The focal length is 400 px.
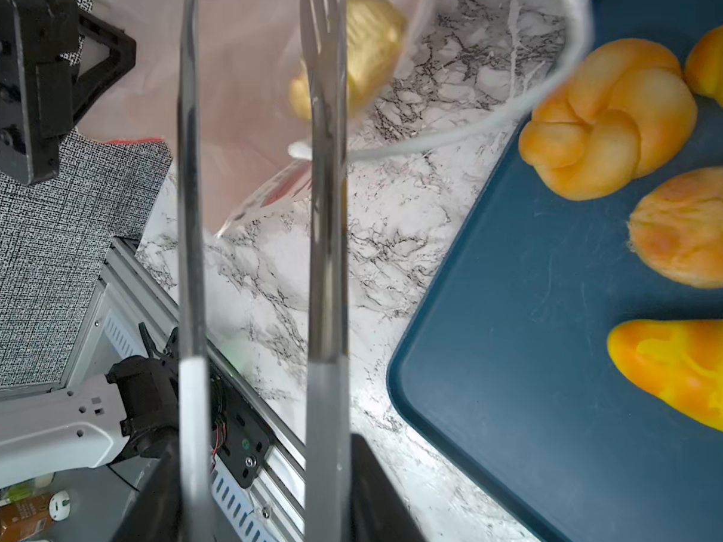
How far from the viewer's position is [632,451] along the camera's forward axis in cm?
32.4

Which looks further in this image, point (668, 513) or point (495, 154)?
point (495, 154)

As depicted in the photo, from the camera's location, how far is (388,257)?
0.405 metres

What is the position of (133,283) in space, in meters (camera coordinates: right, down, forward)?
(-0.357, 0.021, 0.567)

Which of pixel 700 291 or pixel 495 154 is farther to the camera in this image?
pixel 495 154

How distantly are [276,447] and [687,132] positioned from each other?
1.368 feet

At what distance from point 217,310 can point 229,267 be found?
0.055 meters

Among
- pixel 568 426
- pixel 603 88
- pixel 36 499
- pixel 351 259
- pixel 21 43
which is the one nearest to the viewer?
pixel 21 43

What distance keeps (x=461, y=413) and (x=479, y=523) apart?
76mm

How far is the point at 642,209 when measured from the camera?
0.994 feet

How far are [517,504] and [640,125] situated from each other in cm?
26.0

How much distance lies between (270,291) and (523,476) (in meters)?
0.275

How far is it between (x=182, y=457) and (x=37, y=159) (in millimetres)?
124

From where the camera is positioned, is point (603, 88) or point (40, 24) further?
point (603, 88)

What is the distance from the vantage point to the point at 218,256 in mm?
498

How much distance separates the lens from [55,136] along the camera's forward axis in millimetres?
130

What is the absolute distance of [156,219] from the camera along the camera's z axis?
56.0 centimetres

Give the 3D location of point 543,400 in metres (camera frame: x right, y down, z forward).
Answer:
(0.126, 0.087, 0.344)

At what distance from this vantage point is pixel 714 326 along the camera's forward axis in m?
0.288

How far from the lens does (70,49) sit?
0.392 feet

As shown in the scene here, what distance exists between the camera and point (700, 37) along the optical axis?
32.2cm

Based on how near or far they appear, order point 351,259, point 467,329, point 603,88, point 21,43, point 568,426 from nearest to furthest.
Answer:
point 21,43 < point 603,88 < point 568,426 < point 467,329 < point 351,259

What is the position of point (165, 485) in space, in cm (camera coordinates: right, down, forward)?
(-3.8, 3.9, 7.4)
